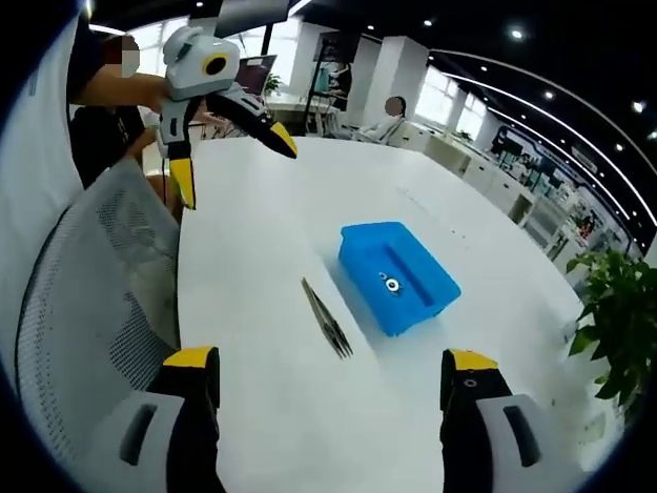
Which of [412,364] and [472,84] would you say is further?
[472,84]

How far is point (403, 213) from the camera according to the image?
518mm

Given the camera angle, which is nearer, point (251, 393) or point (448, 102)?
point (251, 393)

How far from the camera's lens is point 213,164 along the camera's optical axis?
0.534m

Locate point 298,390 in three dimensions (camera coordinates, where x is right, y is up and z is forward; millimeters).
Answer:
(-32, -147, 192)

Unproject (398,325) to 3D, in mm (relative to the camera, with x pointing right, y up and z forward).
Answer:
(83, -93, 241)

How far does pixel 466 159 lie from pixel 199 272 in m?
3.438

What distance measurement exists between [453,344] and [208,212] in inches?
18.47

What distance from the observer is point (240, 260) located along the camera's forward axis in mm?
307

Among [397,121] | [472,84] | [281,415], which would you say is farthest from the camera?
[472,84]

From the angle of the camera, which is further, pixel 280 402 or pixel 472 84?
pixel 472 84

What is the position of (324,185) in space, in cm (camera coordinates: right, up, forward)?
(-1.1, 15.2, 53.9)

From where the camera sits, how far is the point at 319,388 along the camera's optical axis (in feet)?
0.651

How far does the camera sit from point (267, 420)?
0.524 ft

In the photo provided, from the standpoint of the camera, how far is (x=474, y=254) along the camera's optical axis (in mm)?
459

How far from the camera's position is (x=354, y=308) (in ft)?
0.941

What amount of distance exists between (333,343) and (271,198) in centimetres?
32.3

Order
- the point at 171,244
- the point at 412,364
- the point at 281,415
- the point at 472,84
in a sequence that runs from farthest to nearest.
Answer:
the point at 472,84
the point at 171,244
the point at 412,364
the point at 281,415

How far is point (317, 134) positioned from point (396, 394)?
2505 mm

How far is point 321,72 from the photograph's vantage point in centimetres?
155.5

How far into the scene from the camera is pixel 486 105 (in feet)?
13.562

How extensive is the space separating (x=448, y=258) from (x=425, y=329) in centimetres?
20.6

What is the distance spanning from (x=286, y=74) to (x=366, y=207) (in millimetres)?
4041
